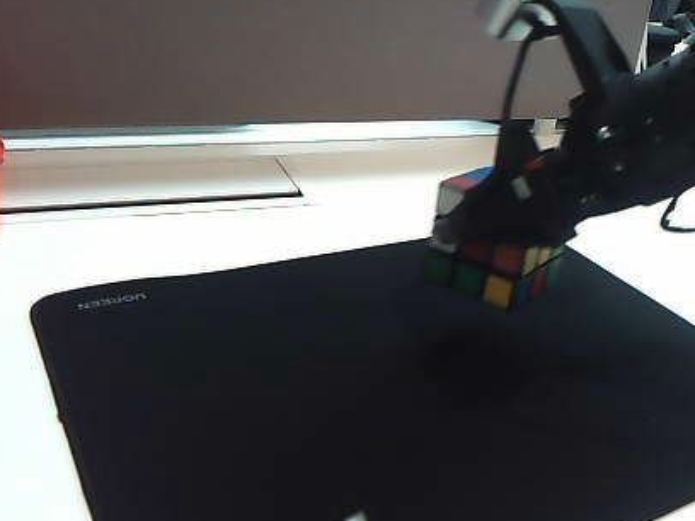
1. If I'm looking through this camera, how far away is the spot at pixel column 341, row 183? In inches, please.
The spot at pixel column 341, row 183 sits about 26.4 inches away.
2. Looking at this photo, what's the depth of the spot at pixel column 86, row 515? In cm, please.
32.3 centimetres from the camera.
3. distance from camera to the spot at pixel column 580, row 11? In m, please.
0.365 metres, roughly.
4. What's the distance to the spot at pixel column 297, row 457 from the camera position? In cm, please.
Approximately 35.1 centimetres.
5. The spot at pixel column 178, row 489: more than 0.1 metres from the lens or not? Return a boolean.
true
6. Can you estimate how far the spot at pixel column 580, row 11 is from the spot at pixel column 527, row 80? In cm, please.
Close to 45.0 centimetres.
